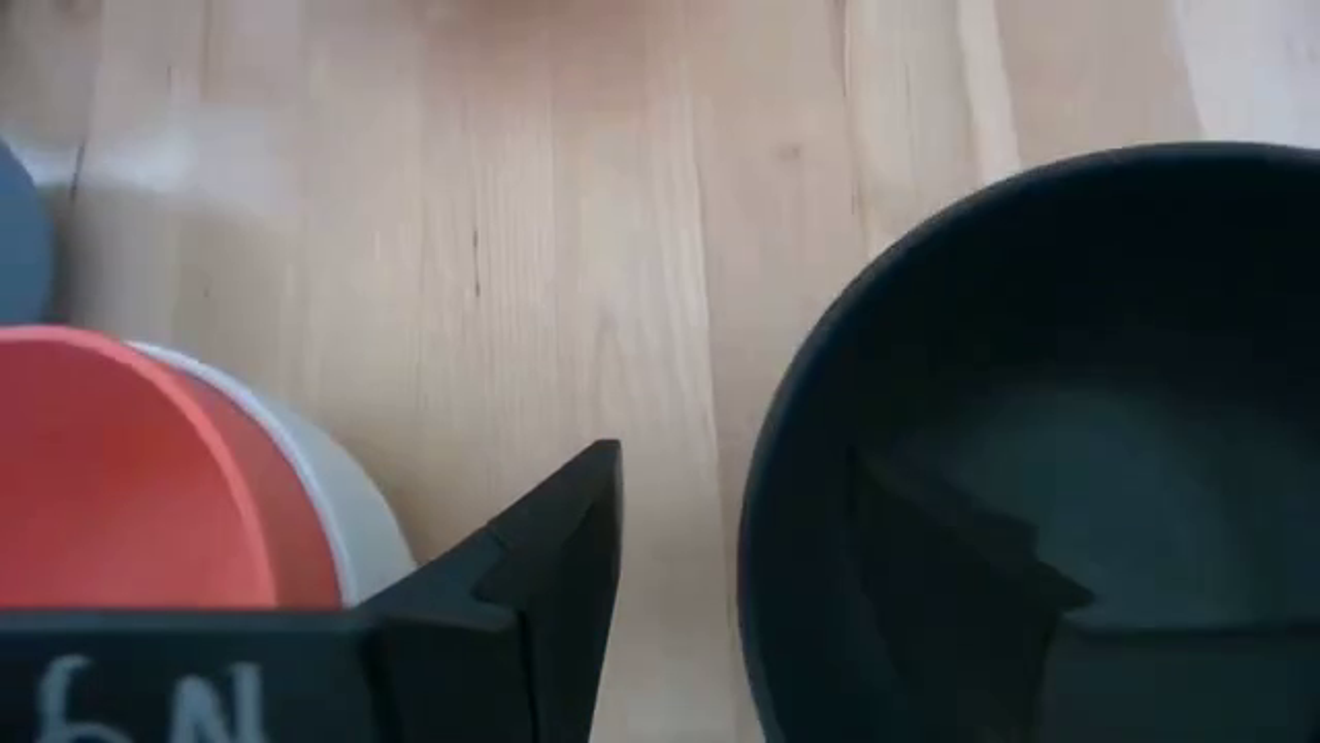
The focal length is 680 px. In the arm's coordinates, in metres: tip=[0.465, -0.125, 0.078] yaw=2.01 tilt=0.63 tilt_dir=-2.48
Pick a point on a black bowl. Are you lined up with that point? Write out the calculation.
Black bowl: pixel (986, 570)
Where the gripper would land if lowered straight down: (743, 511)
Gap right in the picture ≈ 0.028 m
Gap up in the picture ≈ -0.011 m
Picture right, in the arm's axes = (cos(yaw), sin(yaw)) = (cos(2.01), sin(2.01)) = (-0.425, 0.905)
Picture up, in the arm's axes = (-sin(yaw), cos(yaw)) = (-0.905, -0.425)
Move = gap right * picture right + gap up * picture up = 0.028 * (-0.425, 0.905) + (-0.011) * (-0.905, -0.425) = (-0.002, 0.030) m
New position = tip + move = (0.465, -0.125) + (-0.002, 0.030) = (0.463, -0.095) m
Length of the move = sqrt((-0.002)^2 + 0.030^2) = 0.030 m
Lined up (within 0.02 m)? 0.030 >= 0.02, so no
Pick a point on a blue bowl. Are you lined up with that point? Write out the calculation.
Blue bowl: pixel (34, 281)
Where the gripper would land if lowered straight down: (743, 511)
Gap right in the picture ≈ -0.226 m
Gap up in the picture ≈ 0.073 m
Picture right, in the arm's axes = (cos(yaw), sin(yaw)) = (cos(2.01), sin(2.01)) = (-0.425, 0.905)
Picture up, in the arm's axes = (-sin(yaw), cos(yaw)) = (-0.905, -0.425)
Move = gap right * picture right + gap up * picture up = -0.226 * (-0.425, 0.905) + 0.073 * (-0.905, -0.425) = (0.030, -0.236) m
New position = tip + move = (0.465, -0.125) + (0.030, -0.236) = (0.495, -0.361) m
Length of the move = sqrt(0.030^2 + (-0.236)^2) = 0.238 m
Lined up (within 0.02 m)? 0.238 >= 0.02, so no
